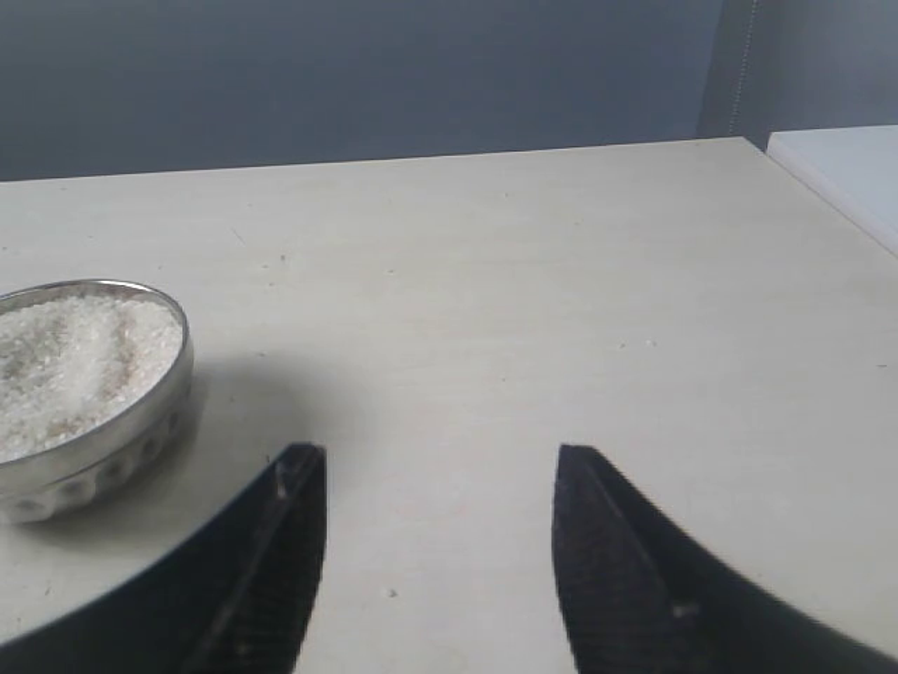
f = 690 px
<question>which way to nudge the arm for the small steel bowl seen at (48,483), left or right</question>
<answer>left</answer>
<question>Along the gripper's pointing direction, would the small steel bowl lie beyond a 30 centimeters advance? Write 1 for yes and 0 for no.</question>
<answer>0</answer>
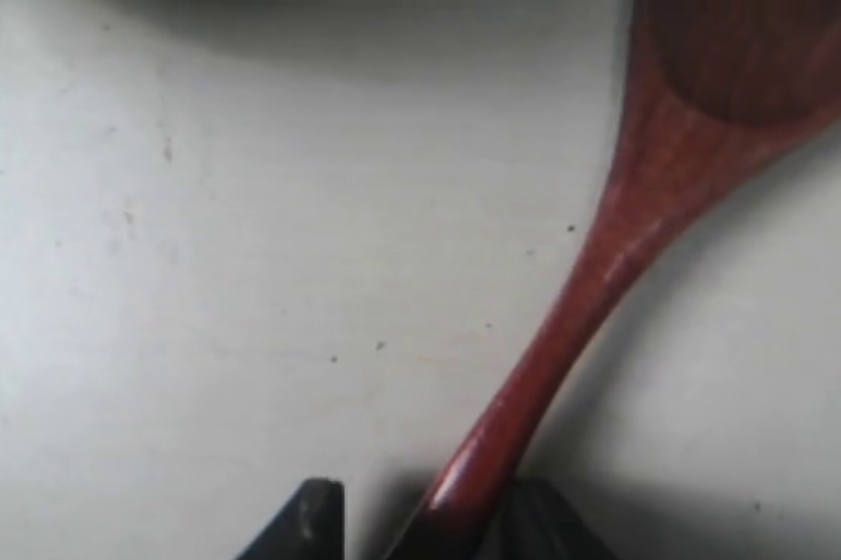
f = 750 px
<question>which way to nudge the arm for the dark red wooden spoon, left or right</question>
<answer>right</answer>
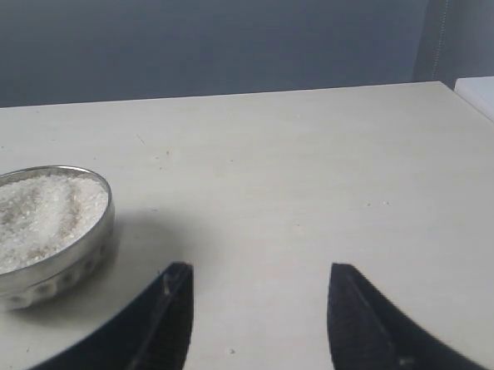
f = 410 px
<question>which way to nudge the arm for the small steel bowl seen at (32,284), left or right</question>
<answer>left</answer>
